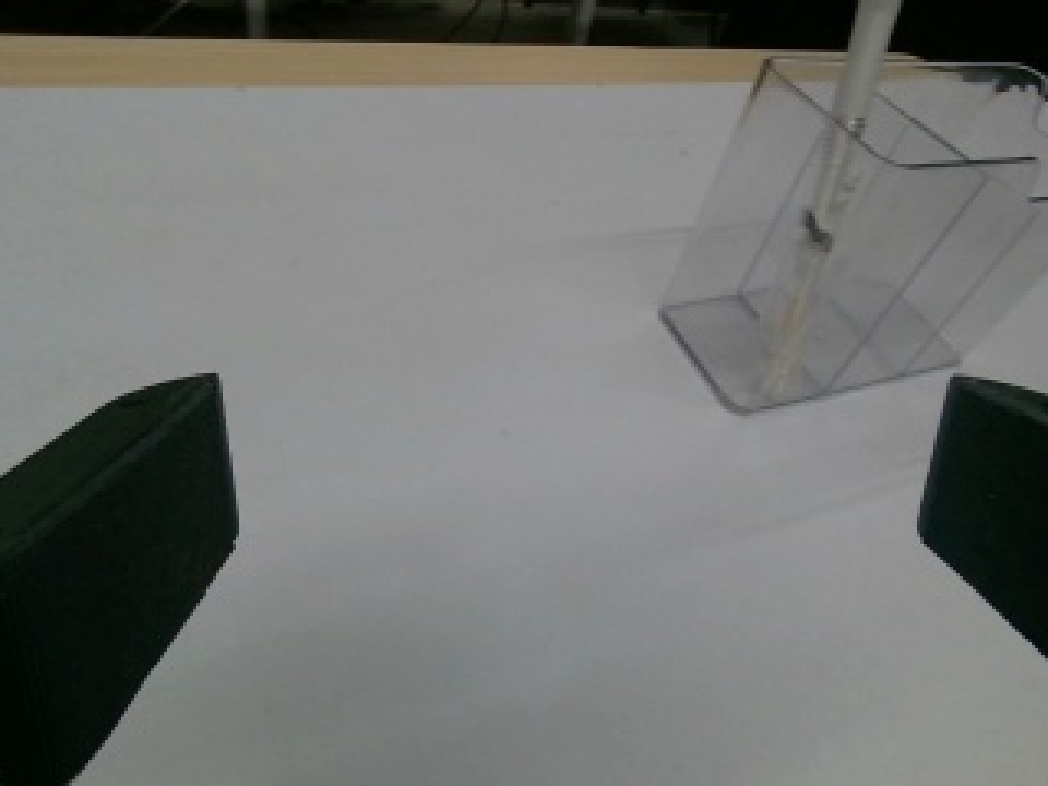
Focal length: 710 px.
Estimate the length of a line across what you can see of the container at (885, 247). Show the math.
Actual span ≈ 16.2 cm
Opposite edges: (702, 371), (1010, 63)
Span in pixels = √((1010 - 702)² + (371 - 63)²) = 436 px
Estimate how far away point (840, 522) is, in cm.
23.3
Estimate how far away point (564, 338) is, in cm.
26.7
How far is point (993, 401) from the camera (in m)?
0.082
